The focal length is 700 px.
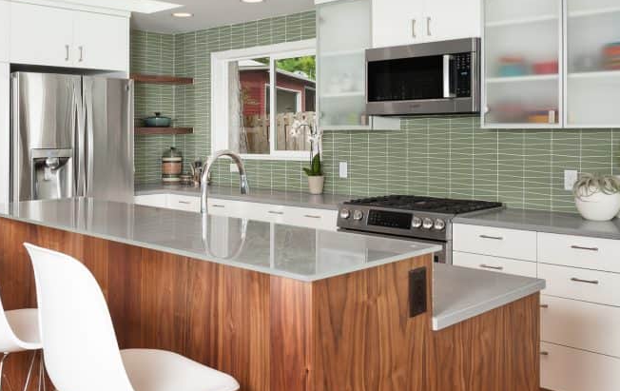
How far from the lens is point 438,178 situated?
4484 mm

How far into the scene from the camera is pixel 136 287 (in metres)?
2.28

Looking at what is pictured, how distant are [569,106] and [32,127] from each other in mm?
3255

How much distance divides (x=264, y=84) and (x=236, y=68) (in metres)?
0.37

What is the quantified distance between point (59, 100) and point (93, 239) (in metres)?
2.47

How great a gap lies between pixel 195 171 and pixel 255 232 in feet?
12.5

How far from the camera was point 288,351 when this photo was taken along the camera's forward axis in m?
1.67

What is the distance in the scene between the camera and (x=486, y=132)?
4.23 meters

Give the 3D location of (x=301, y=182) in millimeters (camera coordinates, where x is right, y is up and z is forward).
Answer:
(-64, 104, 5384)

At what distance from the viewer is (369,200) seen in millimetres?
4270

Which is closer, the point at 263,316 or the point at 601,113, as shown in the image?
the point at 263,316

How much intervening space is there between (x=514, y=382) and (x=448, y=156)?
2.33 meters

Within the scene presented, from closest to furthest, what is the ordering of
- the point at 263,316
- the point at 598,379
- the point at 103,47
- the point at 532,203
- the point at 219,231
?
the point at 263,316
the point at 219,231
the point at 598,379
the point at 532,203
the point at 103,47

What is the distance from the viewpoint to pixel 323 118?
15.3 ft

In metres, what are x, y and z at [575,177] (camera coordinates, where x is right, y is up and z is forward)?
(1.44, 0.10, 3.87)

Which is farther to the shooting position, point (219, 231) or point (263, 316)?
point (219, 231)

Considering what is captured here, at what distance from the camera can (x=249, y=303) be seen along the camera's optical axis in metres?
1.83

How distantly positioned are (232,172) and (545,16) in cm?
303

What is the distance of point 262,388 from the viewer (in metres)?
1.79

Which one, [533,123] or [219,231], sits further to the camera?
[533,123]

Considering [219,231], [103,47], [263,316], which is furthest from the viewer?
[103,47]

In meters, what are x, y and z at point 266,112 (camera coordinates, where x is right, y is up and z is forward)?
(-0.36, 0.68, 5.74)

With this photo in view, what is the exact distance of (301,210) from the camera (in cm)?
456
